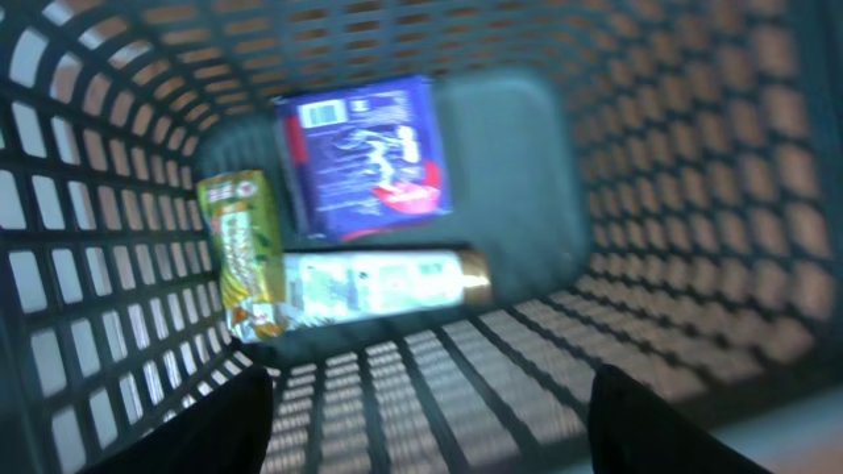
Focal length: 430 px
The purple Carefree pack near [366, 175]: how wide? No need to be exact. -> 5 in
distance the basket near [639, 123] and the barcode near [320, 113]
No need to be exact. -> 10 in
